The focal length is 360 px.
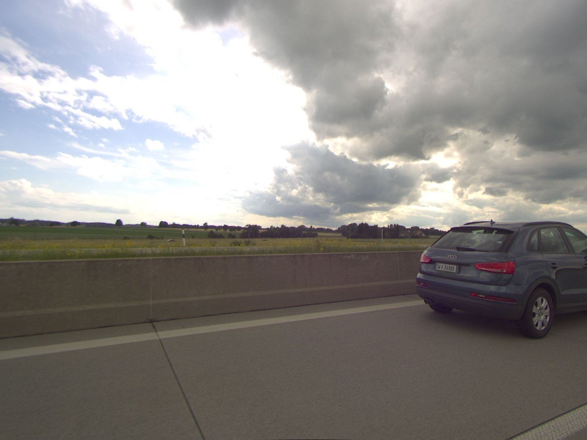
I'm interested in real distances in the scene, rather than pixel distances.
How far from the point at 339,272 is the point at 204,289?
2961 millimetres

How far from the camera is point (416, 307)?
3731mm

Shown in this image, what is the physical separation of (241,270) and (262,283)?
44 cm

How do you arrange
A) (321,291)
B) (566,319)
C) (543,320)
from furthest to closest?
(566,319) → (543,320) → (321,291)

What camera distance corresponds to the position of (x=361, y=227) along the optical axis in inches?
161

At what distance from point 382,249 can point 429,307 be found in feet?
2.62

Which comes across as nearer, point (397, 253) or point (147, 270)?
point (397, 253)

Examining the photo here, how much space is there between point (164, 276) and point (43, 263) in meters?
1.52

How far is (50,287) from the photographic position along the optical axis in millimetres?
5017

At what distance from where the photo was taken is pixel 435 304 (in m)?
3.95

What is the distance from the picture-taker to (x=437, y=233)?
4575 millimetres

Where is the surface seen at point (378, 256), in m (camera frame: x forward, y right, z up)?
(3.67, 0.88, -0.37)

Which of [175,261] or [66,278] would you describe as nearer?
[66,278]

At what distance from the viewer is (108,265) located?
5330 millimetres

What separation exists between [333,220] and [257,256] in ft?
7.75

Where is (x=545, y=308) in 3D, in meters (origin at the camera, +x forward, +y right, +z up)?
(4.88, 3.55, -1.20)

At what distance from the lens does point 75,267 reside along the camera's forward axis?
5.17m

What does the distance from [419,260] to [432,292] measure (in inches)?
13.8

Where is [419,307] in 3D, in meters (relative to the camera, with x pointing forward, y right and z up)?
(3.72, 1.33, -0.89)

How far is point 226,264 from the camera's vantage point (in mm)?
6126

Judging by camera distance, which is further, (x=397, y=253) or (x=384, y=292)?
(x=397, y=253)

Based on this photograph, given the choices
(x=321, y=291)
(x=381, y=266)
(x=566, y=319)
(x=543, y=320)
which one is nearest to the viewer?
(x=381, y=266)

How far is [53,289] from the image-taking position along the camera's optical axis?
5016 mm
